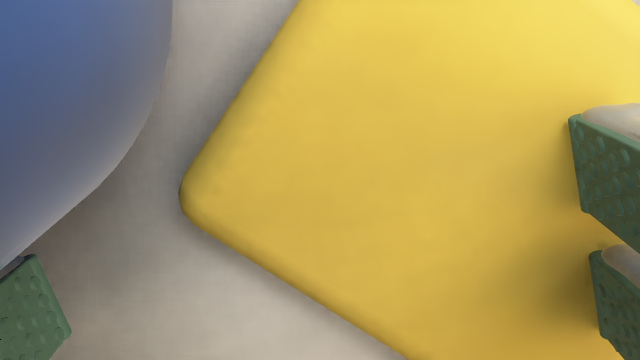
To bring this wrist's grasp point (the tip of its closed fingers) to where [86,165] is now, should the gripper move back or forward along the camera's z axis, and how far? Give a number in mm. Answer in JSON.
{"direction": "back", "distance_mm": 29}

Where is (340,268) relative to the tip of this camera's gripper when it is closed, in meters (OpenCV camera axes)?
(0.004, -0.006, -0.001)

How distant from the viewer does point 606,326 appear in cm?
12.2

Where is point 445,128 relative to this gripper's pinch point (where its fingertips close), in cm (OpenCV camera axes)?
(2.4, -3.5, -1.1)

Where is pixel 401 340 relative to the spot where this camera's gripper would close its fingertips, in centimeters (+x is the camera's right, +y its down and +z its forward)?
(1.8, 1.2, 0.5)

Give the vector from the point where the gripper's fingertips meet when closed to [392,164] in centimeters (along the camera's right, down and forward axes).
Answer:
(1.4, -2.8, -0.9)

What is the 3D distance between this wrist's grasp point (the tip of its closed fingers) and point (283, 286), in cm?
1.7

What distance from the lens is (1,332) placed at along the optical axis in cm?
10.9

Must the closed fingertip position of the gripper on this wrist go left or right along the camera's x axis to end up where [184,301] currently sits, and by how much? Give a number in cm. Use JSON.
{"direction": "left", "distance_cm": 3.3}

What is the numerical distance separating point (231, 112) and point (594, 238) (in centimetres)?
8.0

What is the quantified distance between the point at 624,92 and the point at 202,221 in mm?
88

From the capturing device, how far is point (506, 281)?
0.413ft

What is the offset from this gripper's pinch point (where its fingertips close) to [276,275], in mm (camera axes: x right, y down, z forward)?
(-10, -3, 3)

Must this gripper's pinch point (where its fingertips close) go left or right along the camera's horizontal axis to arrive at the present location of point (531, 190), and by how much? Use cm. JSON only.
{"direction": "right", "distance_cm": 4.3}

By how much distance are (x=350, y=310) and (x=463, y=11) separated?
0.219ft

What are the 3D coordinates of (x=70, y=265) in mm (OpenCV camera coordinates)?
(-60, 20, 140)

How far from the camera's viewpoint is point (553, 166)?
118mm

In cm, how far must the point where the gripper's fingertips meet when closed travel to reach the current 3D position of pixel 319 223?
1.6

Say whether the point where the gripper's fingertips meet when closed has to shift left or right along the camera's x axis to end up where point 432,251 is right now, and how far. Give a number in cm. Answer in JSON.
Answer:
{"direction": "right", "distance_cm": 2.3}

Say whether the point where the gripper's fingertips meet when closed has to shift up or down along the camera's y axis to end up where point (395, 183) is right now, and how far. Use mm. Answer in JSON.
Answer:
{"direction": "up", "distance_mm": 24}
